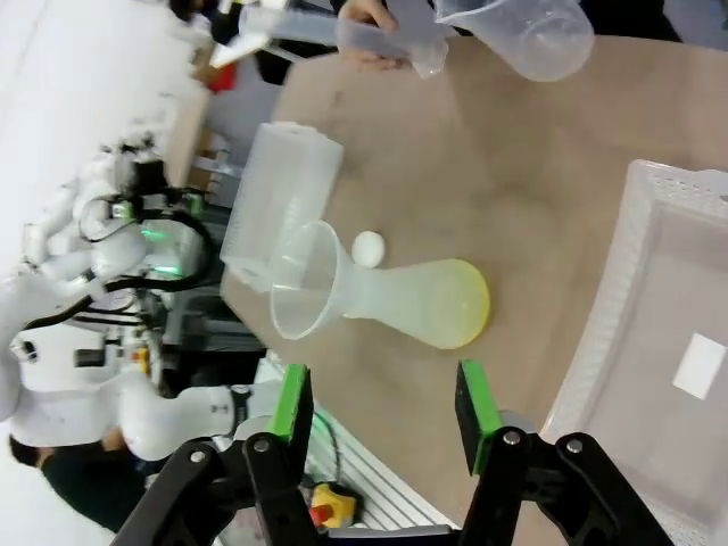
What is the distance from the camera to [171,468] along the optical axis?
0.283 ft

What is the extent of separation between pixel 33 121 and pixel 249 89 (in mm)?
2244

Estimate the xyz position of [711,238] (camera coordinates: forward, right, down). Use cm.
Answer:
(27.5, 31.0, -3.6)

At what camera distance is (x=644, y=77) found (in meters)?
0.327

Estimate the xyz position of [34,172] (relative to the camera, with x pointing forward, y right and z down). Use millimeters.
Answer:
(2959, -3217, -1022)

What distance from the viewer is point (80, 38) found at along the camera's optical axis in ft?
9.285

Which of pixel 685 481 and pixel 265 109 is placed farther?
pixel 265 109

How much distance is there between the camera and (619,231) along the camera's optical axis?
0.911ft

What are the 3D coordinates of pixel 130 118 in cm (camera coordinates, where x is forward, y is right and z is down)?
(353.8, -244.0, -164.0)

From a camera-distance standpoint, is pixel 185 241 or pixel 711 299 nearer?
pixel 711 299

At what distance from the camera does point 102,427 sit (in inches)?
25.32

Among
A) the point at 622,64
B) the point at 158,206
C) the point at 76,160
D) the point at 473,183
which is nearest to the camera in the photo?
the point at 622,64

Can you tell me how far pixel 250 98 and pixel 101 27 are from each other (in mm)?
1842

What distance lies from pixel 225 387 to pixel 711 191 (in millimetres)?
925

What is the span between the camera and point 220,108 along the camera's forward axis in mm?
4216

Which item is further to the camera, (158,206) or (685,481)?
(158,206)

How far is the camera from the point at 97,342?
12.031 ft

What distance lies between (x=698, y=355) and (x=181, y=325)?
6.668 ft

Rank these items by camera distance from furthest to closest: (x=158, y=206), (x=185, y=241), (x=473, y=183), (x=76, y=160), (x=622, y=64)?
(x=76, y=160)
(x=185, y=241)
(x=158, y=206)
(x=473, y=183)
(x=622, y=64)

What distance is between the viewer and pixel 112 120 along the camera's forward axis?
11.142 ft

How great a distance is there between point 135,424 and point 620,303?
799 millimetres

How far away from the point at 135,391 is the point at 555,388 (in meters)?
0.755

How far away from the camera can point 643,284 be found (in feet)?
1.061
